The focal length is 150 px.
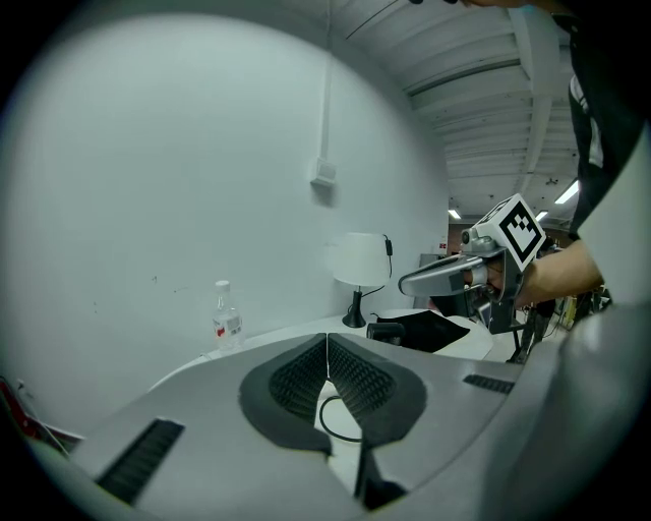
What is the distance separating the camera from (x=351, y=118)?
58.3cm

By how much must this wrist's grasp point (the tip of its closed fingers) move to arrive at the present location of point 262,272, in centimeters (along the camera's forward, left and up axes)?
(36.2, 20.9, 1.6)

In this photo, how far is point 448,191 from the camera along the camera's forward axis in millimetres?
1599

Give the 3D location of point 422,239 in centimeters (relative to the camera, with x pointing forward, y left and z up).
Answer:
(113.1, -79.6, 17.4)

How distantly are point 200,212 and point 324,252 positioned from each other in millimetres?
440

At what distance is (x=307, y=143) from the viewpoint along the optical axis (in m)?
0.492

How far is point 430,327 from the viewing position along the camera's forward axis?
1.777 ft

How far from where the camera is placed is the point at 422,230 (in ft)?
3.666

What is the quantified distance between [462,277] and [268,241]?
1.570 ft

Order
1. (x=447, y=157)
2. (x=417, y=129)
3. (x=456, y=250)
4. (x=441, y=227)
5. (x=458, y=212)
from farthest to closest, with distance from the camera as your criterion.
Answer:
1. (x=456, y=250)
2. (x=458, y=212)
3. (x=447, y=157)
4. (x=441, y=227)
5. (x=417, y=129)

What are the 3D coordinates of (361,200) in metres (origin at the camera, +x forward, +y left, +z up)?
(0.679, -0.168, 0.280)

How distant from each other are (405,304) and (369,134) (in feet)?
3.796

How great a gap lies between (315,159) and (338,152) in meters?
0.158

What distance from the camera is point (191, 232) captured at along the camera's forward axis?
0.337m

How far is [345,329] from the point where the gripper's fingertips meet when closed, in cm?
50.1

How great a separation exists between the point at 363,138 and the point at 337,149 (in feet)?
0.709

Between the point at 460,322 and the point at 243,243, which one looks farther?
the point at 460,322

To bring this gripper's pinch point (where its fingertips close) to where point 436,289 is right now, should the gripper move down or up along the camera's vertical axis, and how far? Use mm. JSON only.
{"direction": "up", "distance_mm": 23}

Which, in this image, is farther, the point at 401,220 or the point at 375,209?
the point at 401,220

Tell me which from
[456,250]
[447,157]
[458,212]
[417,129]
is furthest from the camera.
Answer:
[456,250]

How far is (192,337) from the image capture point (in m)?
0.352

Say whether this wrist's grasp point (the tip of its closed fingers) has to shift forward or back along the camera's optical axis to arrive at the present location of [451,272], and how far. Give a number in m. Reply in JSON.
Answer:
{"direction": "forward", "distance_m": 0.020}

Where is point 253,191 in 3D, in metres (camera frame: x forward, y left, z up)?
(0.420, 0.219, 0.211)

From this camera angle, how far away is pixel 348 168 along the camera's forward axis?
612 mm

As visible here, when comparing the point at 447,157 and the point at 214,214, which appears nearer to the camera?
the point at 214,214

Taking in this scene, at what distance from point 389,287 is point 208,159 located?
1026 millimetres

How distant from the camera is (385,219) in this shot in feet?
2.605
